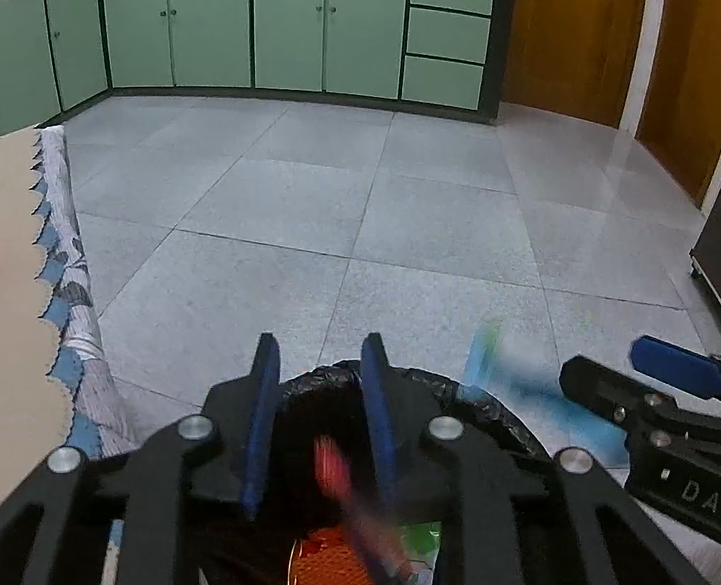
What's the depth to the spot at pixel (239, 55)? About 181.6 centimeters
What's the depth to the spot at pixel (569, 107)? About 226.8 centimeters
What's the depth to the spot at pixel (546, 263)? About 109.4 centimeters
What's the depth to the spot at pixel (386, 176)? About 138.7 centimeters
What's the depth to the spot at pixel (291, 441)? About 38.8 centimeters
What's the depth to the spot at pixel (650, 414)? About 10.8 centimeters
